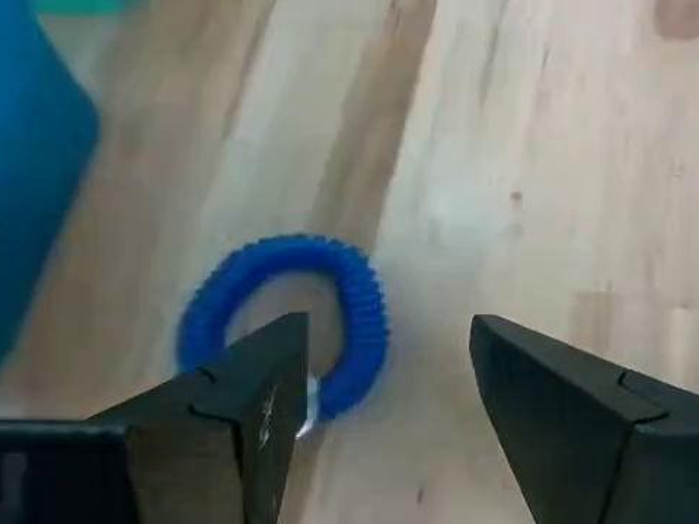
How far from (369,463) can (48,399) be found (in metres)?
0.086

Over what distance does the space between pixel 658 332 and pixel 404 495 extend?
0.071 meters

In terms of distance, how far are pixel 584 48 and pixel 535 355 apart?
9.7cm

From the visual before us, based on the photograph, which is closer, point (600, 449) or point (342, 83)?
point (600, 449)

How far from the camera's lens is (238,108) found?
0.448 ft

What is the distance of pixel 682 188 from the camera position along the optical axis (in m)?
0.119

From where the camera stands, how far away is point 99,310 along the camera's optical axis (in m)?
0.126

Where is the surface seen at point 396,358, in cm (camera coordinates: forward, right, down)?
(11.5, 1.2, 2.4)

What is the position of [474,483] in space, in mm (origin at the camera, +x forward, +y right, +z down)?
(106, 28, 50)

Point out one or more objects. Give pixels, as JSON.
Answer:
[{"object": "blue ring", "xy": [366, 323]}]

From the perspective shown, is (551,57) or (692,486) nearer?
(692,486)

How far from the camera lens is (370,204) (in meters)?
0.126

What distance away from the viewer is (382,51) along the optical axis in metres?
0.137

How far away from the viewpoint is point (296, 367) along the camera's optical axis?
3.41 inches

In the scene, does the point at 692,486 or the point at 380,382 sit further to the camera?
the point at 380,382

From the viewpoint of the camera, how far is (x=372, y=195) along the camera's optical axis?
0.415 feet

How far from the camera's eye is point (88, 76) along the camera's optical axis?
5.70 inches
